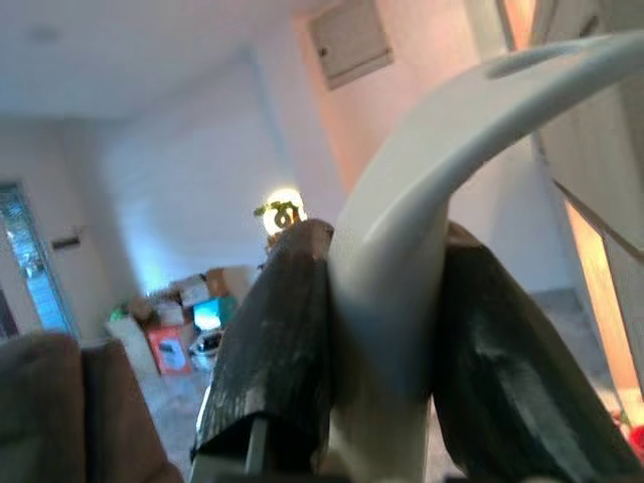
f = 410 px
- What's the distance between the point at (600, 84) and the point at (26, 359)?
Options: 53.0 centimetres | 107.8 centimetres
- 107.8 centimetres
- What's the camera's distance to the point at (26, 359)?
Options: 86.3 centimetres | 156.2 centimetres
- 86.3 centimetres
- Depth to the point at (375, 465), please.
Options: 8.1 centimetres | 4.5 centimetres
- 8.1 centimetres
